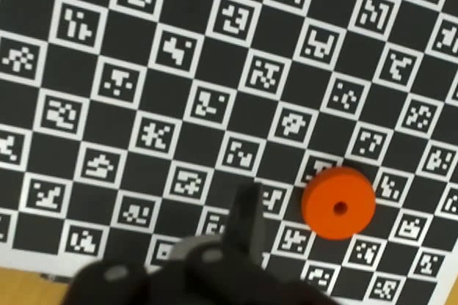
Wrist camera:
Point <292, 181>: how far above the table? 15 mm
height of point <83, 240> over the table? 18 mm
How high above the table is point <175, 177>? 15 mm
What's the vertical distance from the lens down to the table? 241 mm
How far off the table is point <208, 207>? 17 mm
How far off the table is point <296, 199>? 16 mm
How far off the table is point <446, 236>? 17 mm
